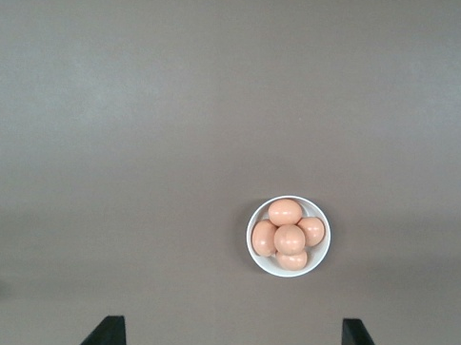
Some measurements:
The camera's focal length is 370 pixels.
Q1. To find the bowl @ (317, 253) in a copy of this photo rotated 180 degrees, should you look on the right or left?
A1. Left

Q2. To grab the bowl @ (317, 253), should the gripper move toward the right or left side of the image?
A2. Right

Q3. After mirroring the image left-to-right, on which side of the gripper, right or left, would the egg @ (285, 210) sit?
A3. Left

